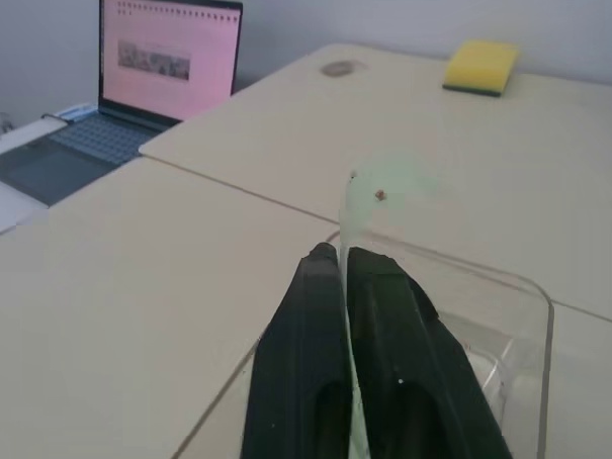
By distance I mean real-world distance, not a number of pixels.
- How distant is the point at column 462, row 366 from the point at column 603, row 320? Roughly is fine.
- around 214 mm
- How distant is the point at column 146, row 102 from the point at column 245, row 12? Roughly is fine.
- around 241 mm
- How distant is the point at column 6, row 239 from the point at column 489, row 82? Roughly is fine.
- around 498 mm
- I'd like the distance from the camera to the point at column 603, row 320. Roughly is fine.
- around 220 mm
- Estimate depth: the point at column 489, row 82. Roughly is fine.
- around 460 mm
